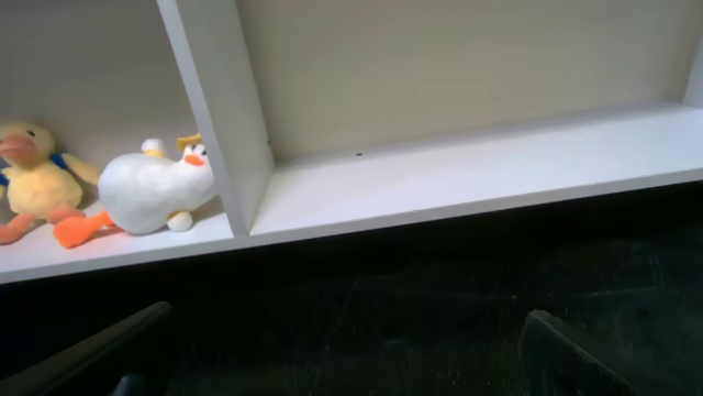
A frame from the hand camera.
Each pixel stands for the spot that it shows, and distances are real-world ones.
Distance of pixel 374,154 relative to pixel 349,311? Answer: 19.9 cm
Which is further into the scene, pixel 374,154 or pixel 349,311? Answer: Pixel 374,154
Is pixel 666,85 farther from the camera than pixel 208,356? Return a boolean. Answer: True
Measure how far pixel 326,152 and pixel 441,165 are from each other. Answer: 16.0 cm
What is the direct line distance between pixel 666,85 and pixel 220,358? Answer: 63.5 cm
